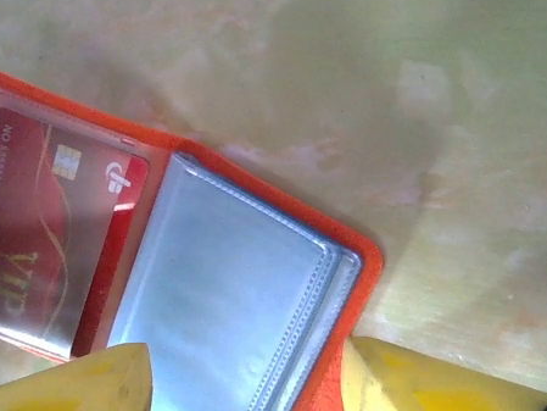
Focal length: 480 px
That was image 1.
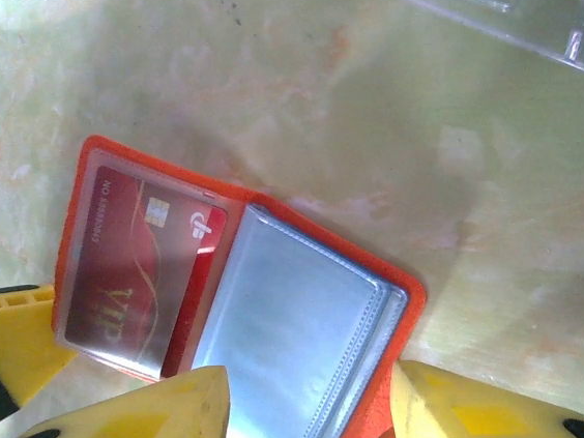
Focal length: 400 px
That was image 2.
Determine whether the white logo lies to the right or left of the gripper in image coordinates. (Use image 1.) left
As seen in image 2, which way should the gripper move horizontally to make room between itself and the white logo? right
